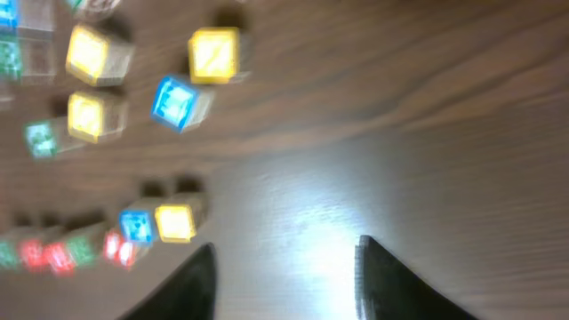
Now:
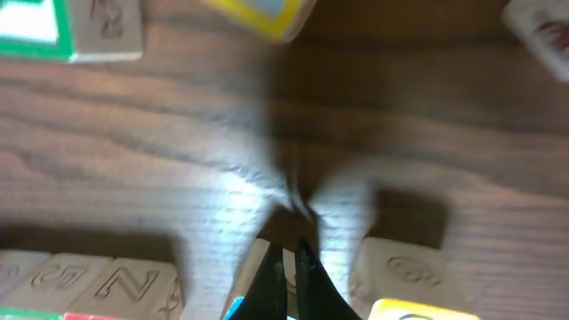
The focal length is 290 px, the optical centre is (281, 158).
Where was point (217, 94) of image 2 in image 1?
[112, 152]
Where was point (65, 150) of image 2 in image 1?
[74, 184]
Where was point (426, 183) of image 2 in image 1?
[186, 166]
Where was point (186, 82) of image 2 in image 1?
[102, 150]
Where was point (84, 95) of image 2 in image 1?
[74, 162]
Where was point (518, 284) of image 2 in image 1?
[240, 201]
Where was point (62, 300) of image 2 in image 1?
[78, 239]
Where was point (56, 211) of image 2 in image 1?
[76, 210]
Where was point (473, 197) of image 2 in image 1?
[203, 168]
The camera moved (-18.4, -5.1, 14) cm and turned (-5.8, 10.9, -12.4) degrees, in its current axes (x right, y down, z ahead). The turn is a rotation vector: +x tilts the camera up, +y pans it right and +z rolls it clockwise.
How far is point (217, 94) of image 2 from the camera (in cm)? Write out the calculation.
Same point in image 1: (112, 152)
Lens distortion: small
With the camera's turn undone = (112, 152) rotated by (5.8, -10.9, 12.4) degrees = (35, 71)
Parallax in x = 35 - 217 = -182 px
Pixels from centre = 35 - 281 = -246 px
Depth = (focal length · move right - pixels from centre · move ahead) / parallax = (290 · (-18.4) - (-246) · 14) / (-182) = (-5336 - (-3444)) / (-182) = -1892 / (-182) = 10.4 cm
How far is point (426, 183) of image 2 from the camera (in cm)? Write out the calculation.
Same point in image 1: (186, 166)
Lens distortion: small
With the camera's turn undone = (186, 166) rotated by (5.8, -10.9, 12.4) degrees = (123, 107)
Parallax in x = 123 - 426 = -303 px
Pixels from centre = 123 - 281 = -158 px
Depth = (focal length · move right - pixels from centre · move ahead) / parallax = (290 · (-18.4) - (-158) · 14) / (-303) = (-5336 - (-2212)) / (-303) = -3124 / (-303) = 10.3 cm
